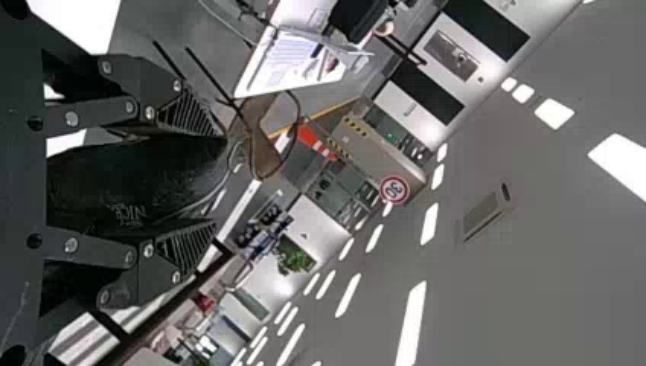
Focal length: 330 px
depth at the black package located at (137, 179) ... 0.165 meters.
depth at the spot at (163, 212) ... 0.168 meters.
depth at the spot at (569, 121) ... 3.929 meters.
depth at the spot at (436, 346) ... 2.974 meters.
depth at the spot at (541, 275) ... 2.482 meters.
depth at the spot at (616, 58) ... 4.008 meters.
